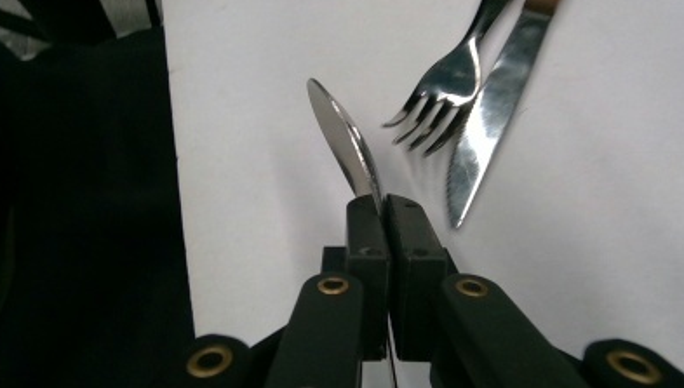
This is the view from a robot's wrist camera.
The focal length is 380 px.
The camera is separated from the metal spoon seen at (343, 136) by 0.11 metres.
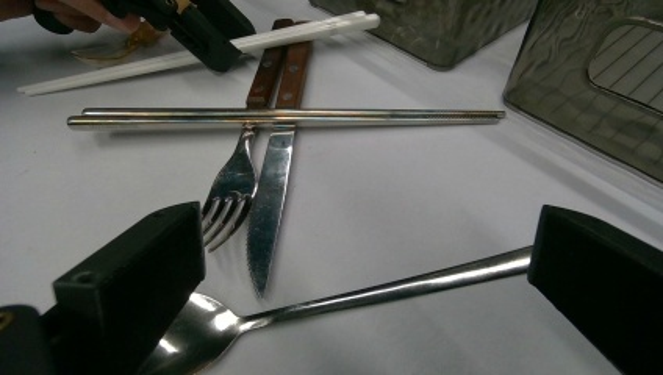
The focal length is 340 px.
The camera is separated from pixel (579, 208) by 0.15 metres.
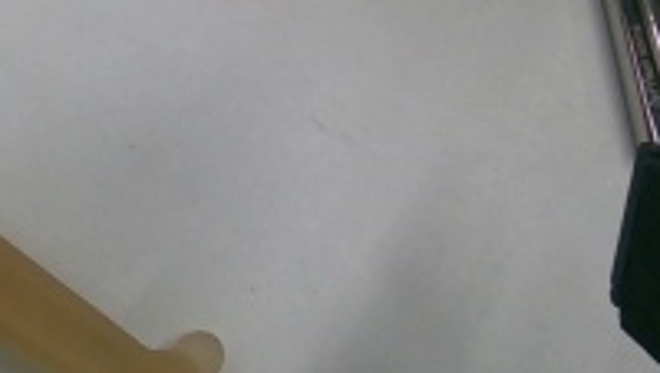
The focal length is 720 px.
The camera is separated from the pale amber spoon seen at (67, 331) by 0.12 metres.
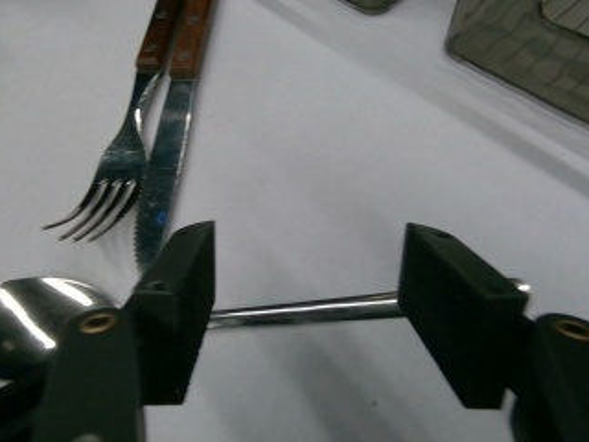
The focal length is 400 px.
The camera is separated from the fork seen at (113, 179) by 0.17 metres.
